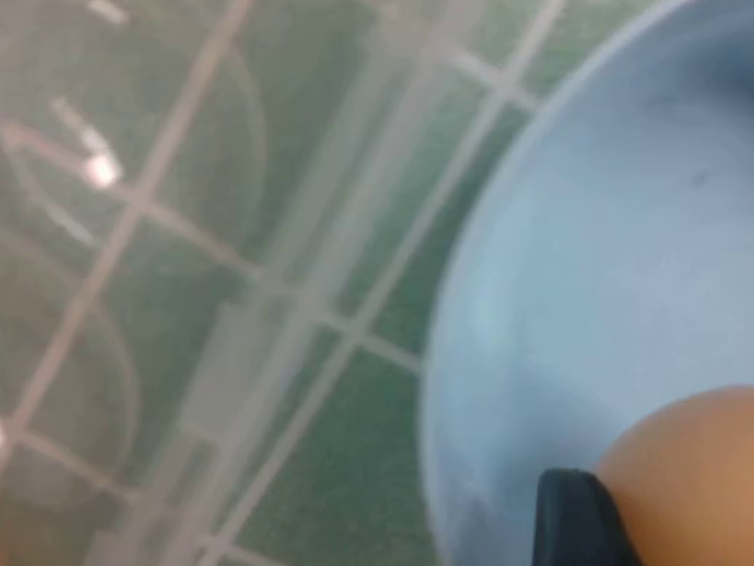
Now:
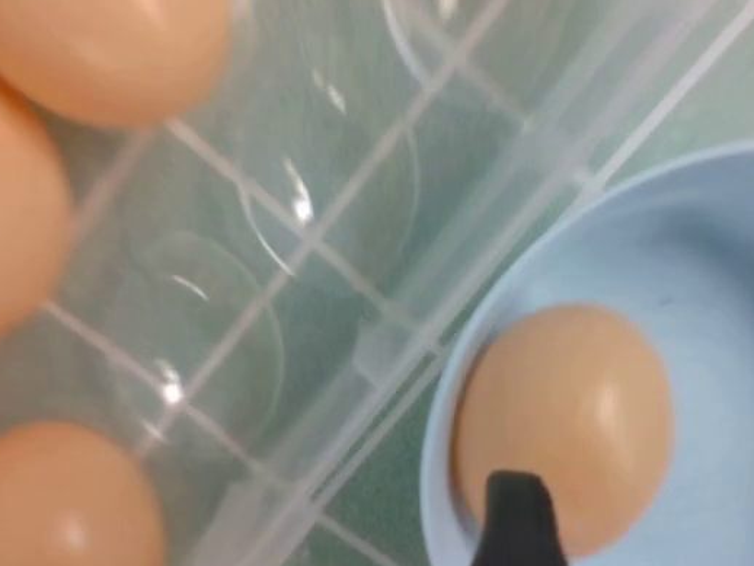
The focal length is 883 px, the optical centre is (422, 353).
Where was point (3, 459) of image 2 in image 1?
out of view
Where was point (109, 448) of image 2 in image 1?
out of view
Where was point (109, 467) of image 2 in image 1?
out of view
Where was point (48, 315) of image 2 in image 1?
out of view
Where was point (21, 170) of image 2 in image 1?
out of view
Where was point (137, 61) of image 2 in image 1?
out of view
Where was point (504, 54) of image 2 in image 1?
out of view
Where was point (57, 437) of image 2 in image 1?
out of view
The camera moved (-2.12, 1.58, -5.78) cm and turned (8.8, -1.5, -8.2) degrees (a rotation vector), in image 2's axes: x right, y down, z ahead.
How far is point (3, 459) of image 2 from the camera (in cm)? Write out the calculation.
In image 1: out of view, so can't triangulate
Depth by eye: about 18.1 cm
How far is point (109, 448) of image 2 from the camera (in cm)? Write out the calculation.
In image 1: out of view, so can't triangulate
Depth by eye: about 19.7 cm
